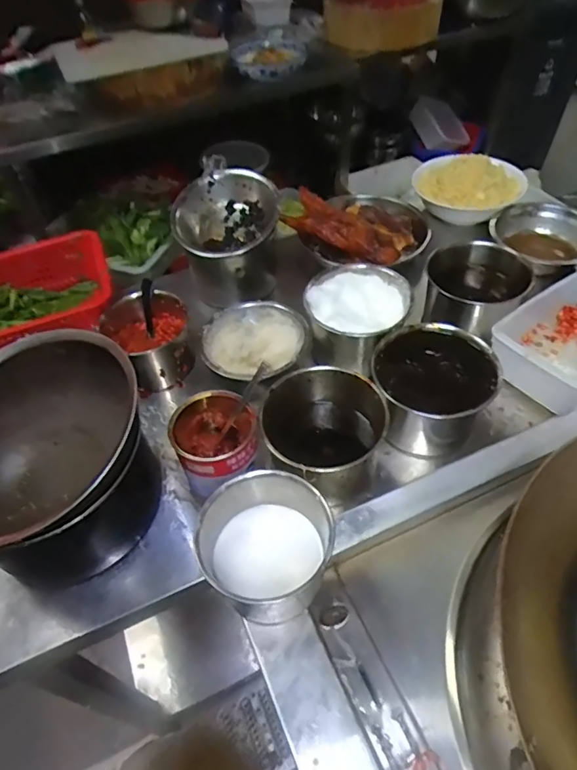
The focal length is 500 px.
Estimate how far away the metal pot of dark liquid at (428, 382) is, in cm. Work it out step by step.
Opposite edges: (436, 322), (436, 456)
Physical size ≈ 18.6 cm
Size in the image = 456 − 322 = 134 px
Distance = focal length × physical size / size in the image = 500 × 18.6 / 134 = 69.4 cm
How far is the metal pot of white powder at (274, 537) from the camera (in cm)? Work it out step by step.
Opposite edges: (265, 469), (265, 624)
Physical size ≈ 17.1 cm
Size in the image = 624 − 469 = 155 px
Distance = focal length × physical size / size in the image = 500 × 17.1 / 155 = 55.2 cm
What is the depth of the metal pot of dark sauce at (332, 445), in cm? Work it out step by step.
Opposite edges: (333, 366), (334, 506)
Physical size ≈ 18.3 cm
Size in the image = √((334 − 333)² + (506 − 366)²) = 140 px
Distance = focal length × physical size / size in the image = 500 × 18.3 / 140 = 65.4 cm
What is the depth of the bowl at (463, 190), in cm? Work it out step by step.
Opposite edges: (412, 186), (528, 186)
Physical size ≈ 21.6 cm
Size in the image = 528 − 412 = 116 px
Distance = focal length × physical size / size in the image = 500 × 21.6 / 116 = 93.1 cm
